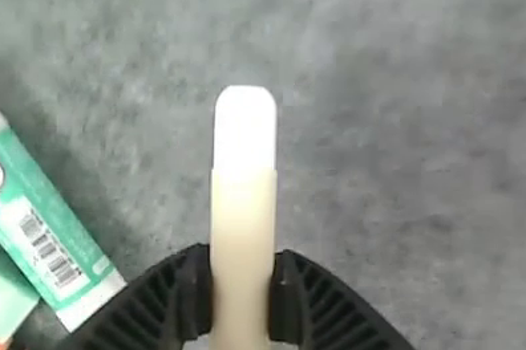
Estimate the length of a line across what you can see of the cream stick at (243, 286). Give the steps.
Real size ≈ 1.1 cm
Opposite edges: (213, 286), (268, 287)
Size in pixels = √((268 − 213)² + (287 − 286)²) = 55 px
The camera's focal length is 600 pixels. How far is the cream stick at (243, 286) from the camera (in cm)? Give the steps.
Distance from the camera = focal length × real size ÷ size in pixels = 600 × 1.1 ÷ 55 = 12.0 cm
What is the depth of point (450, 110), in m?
0.189
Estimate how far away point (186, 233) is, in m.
0.178
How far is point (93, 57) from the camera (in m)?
0.168
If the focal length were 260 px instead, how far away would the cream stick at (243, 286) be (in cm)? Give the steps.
Distance from the camera = focal length × real size ÷ size in pixels = 260 × 1.1 ÷ 55 = 5.2 cm
